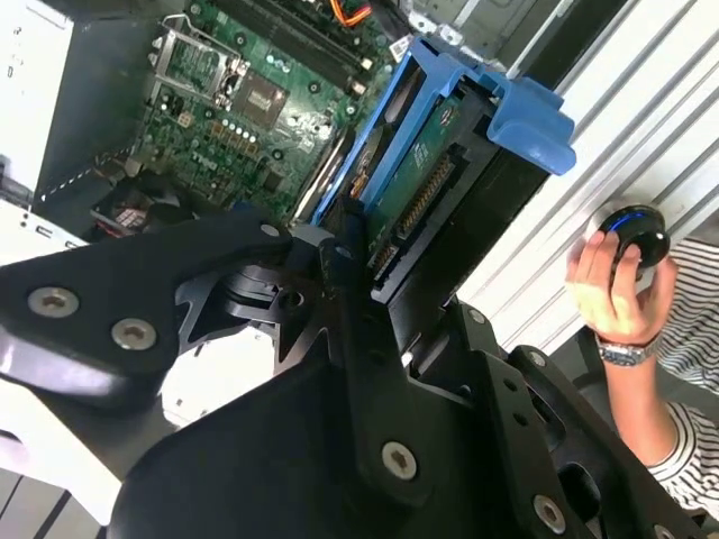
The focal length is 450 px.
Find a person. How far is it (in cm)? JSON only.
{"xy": [611, 286], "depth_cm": 43.9}
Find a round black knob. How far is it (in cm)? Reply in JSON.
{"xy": [635, 231], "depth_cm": 42.6}
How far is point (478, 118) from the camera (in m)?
0.10
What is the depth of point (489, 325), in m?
0.13
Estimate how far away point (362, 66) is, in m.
0.38
